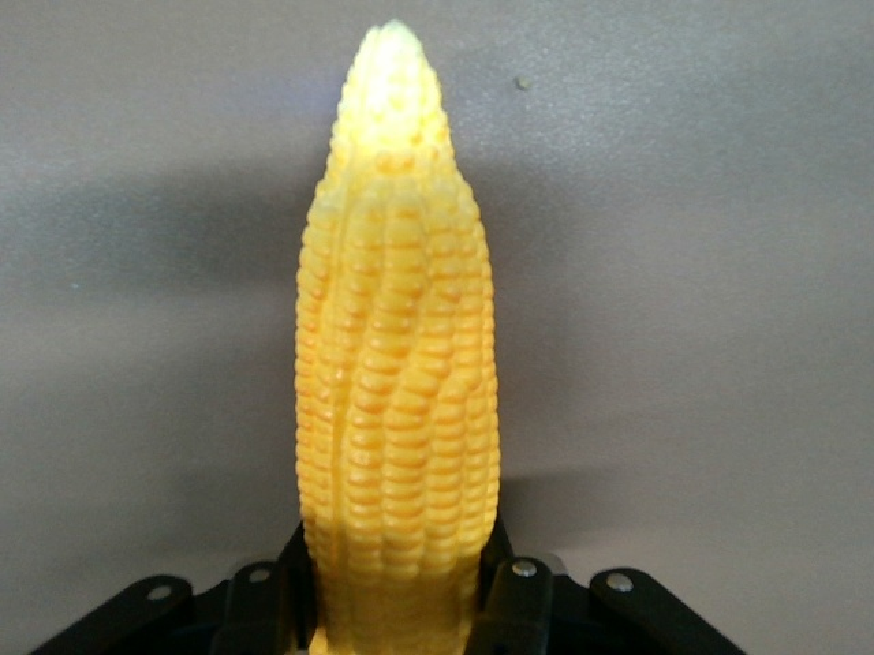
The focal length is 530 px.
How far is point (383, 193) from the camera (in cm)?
9.8
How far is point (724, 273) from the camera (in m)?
0.137
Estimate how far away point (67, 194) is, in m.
0.129
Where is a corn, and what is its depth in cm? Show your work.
Pixel: (396, 382)
Edge pixels: (296, 339), (494, 336)
Apparent span = sqrt((494 - 296)^2 + (339 - 336)^2) = 198 px
True span ≈ 4.1 cm
Depth = focal length * true span / apparent span = 530 * 4.1 / 198 = 11.0 cm
